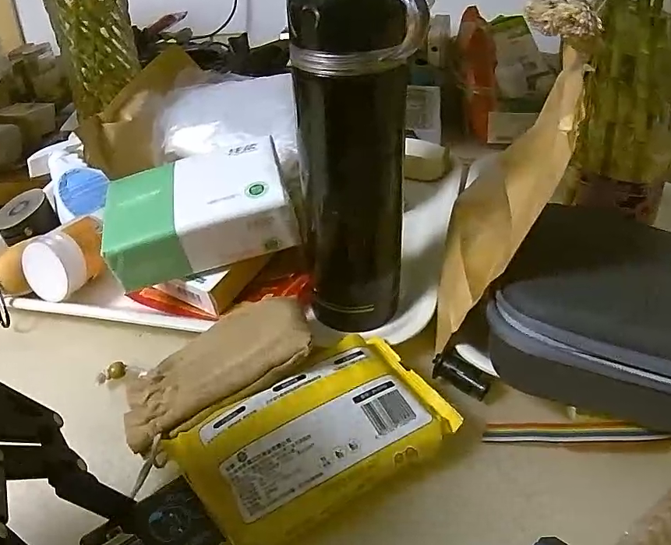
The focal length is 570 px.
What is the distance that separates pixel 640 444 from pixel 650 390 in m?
0.063

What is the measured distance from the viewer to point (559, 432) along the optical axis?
1.066 feet

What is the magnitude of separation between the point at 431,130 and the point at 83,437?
538 mm

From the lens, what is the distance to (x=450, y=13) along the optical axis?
82.5cm

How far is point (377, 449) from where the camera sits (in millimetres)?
295

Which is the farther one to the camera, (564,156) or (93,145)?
(93,145)

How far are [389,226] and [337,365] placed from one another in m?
0.095

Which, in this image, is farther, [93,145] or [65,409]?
[93,145]

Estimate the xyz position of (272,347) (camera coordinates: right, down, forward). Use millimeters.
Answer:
(-35, 42, 326)

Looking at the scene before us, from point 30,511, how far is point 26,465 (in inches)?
4.33

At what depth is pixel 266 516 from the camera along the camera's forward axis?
0.273 metres

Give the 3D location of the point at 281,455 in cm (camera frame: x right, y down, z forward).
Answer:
(-2.8, 9.3, 28.9)

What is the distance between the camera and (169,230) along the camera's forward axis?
0.378m

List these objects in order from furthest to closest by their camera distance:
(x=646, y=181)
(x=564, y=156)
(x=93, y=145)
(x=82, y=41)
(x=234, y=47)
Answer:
(x=234, y=47) > (x=93, y=145) > (x=82, y=41) > (x=646, y=181) > (x=564, y=156)

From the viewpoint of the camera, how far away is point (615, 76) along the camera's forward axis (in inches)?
15.77

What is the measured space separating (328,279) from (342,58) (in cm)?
15.6

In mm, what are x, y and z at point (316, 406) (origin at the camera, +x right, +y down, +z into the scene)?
(-10, 71, 307)

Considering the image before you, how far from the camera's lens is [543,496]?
0.987 feet

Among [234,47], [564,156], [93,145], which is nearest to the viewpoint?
[564,156]

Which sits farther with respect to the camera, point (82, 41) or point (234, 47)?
point (234, 47)

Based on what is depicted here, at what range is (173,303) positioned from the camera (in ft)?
1.436

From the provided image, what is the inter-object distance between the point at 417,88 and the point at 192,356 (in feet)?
1.583

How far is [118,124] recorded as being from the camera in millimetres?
496
